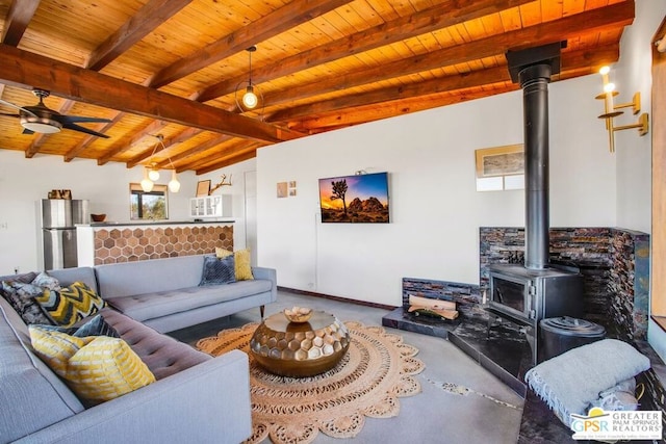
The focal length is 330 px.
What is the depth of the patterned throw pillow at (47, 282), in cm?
277.3
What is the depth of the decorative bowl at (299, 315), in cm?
272.1
